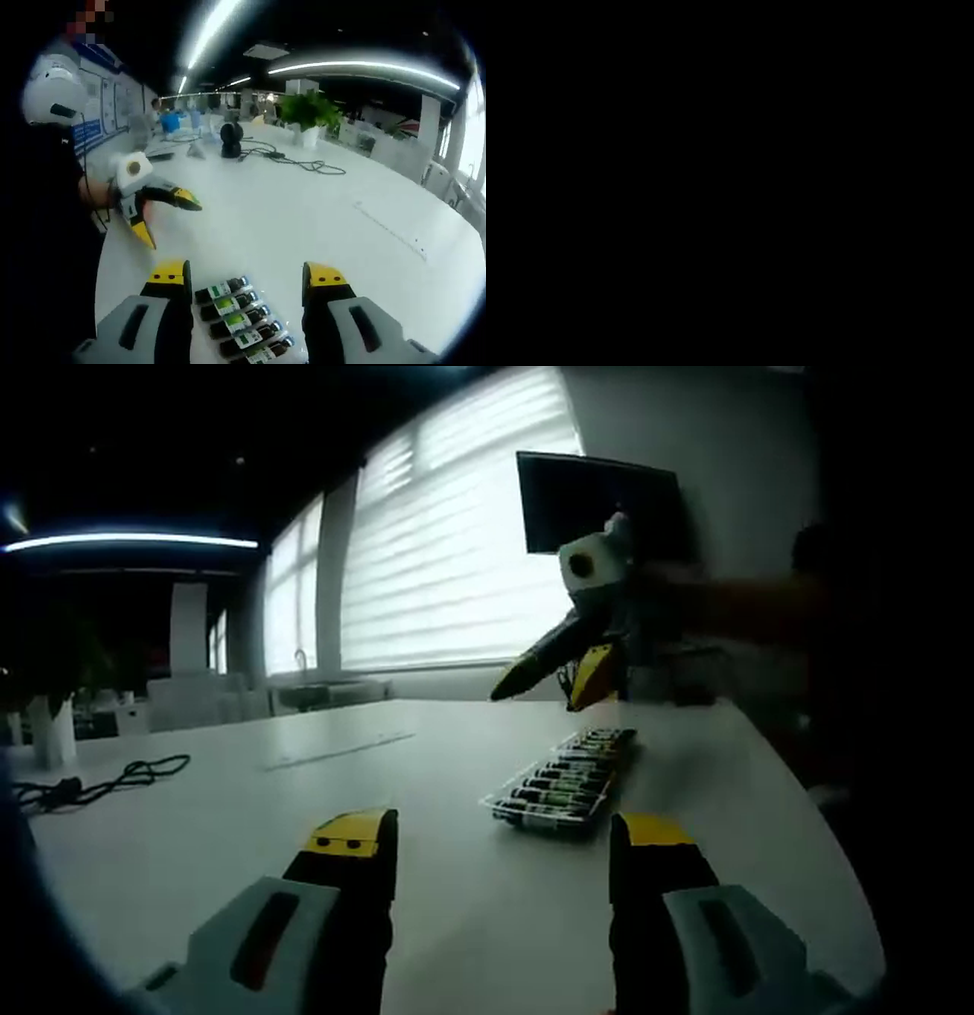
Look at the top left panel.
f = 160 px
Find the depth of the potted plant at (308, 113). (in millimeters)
692 mm
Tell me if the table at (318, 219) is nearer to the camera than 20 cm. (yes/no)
no
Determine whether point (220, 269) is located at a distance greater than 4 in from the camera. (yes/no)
yes
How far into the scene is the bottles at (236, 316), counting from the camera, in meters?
0.133 m
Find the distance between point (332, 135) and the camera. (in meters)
3.841 m
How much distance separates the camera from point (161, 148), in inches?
31.2 in
